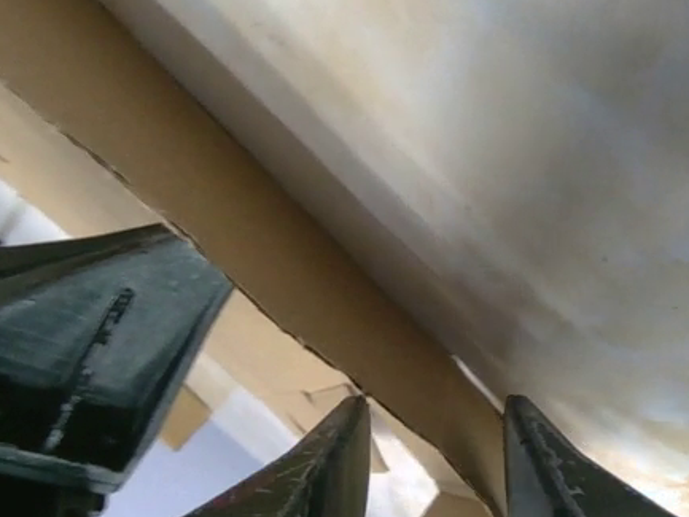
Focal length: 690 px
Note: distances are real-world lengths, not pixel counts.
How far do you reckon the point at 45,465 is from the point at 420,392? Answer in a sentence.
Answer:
The real-world distance between the point at 45,465 and the point at 420,392 is approximately 10.8 cm.
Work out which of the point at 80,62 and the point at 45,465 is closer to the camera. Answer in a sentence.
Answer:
Of the point at 80,62 and the point at 45,465, the one in front from the camera's view is the point at 80,62.
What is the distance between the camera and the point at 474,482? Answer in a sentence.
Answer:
The z-distance from the camera to the point at 474,482 is 15.8 cm.
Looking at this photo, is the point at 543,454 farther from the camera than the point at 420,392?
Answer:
No.
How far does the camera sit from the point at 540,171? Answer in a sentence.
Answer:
The estimated depth of the point at 540,171 from the camera is 9.8 cm.
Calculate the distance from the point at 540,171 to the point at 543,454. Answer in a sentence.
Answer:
The segment joining the point at 540,171 and the point at 543,454 has a length of 4.3 cm.
